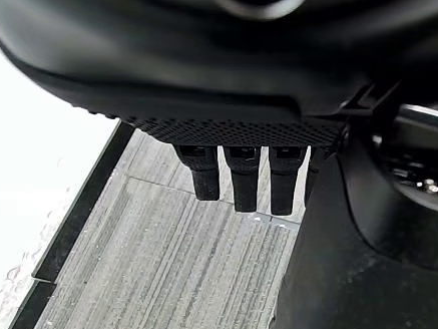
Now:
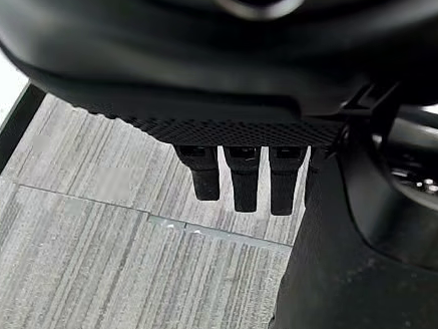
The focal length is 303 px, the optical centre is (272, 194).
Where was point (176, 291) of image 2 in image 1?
[261, 282]
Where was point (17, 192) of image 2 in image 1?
[127, 183]
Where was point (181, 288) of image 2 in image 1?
[265, 279]
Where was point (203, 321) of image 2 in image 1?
hidden
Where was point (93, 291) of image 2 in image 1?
[187, 275]
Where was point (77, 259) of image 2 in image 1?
[175, 245]
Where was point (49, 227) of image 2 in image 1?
[153, 215]
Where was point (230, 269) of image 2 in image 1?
hidden
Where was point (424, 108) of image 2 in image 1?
moved
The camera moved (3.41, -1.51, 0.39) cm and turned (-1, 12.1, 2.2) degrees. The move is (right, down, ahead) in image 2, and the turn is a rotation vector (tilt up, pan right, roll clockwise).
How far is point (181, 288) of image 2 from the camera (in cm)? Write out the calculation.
Match in image 1: (265, 279)
Lens distortion: small
With the camera's turn undone = (265, 279) rotated by (1, -12.1, -2.2) degrees = (203, 277)
Shift in x = 203 - 181 = 22 px
Pixels from centre = 203 - 272 = -69 px
Depth = (focal length * move right - pixels from centre * move ahead) / shift = (303 * 3.41 - (-69) * 0.39) / 22 = (1033.23 - (-26.91)) / 22 = 1060.14 / 22 = 48.2 cm
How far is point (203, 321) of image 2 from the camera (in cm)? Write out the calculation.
Match in image 1: hidden, so can't triangulate
Depth: about 46.2 cm
